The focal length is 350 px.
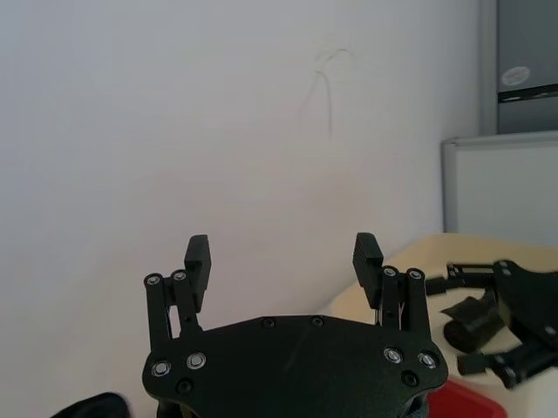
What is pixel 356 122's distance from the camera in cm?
66.2

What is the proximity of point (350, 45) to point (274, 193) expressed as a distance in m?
0.321

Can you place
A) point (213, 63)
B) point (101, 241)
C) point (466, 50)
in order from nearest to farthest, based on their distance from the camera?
point (101, 241)
point (213, 63)
point (466, 50)

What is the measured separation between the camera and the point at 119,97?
385 mm

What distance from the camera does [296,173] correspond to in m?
0.574

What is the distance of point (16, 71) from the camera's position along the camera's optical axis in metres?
0.324

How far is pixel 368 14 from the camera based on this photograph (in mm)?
653

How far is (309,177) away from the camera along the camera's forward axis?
59.6cm

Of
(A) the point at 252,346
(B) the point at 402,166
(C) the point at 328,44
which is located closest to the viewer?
(A) the point at 252,346

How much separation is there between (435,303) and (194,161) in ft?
1.475

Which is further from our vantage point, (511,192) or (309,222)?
(511,192)

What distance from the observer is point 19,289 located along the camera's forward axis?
344 millimetres

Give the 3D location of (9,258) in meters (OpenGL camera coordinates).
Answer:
(-0.267, -0.045, -0.336)

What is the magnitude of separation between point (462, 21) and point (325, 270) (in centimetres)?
77.2

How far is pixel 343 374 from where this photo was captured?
0.313 ft

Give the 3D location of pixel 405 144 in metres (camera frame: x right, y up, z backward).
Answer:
(0.288, 0.157, -0.781)

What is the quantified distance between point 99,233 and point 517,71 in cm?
112.7

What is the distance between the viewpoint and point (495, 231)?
2.802ft

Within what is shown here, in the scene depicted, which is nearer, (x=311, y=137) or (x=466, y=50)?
(x=311, y=137)

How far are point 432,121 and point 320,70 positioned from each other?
409 millimetres

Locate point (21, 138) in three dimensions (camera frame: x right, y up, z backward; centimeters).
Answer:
(-25.2, 7.2, -33.2)

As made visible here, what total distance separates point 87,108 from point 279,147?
27.3 centimetres
